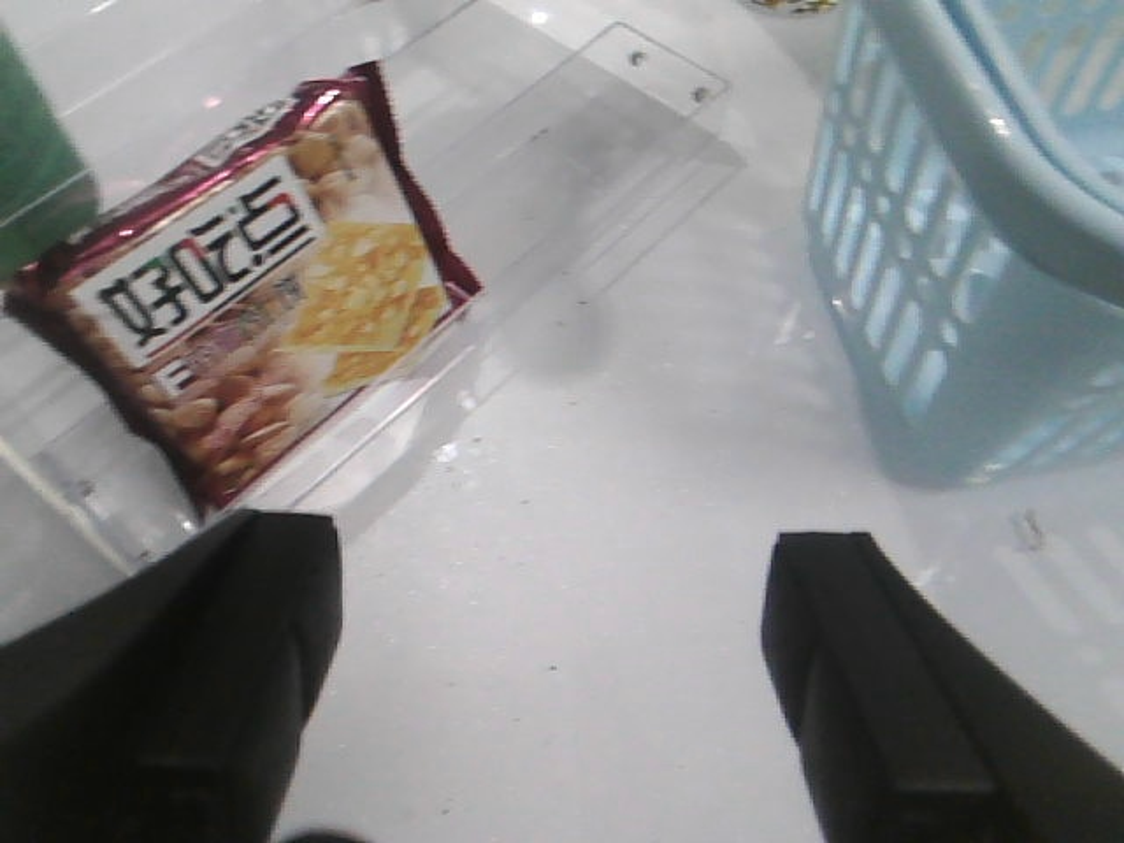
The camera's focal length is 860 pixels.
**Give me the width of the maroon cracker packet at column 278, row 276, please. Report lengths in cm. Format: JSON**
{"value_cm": 13.6}

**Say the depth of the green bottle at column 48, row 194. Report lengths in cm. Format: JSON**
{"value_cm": 28.5}

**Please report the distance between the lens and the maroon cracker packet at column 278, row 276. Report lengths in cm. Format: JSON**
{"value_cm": 31.1}

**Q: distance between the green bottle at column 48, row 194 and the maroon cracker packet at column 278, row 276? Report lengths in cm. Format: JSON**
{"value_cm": 7.5}

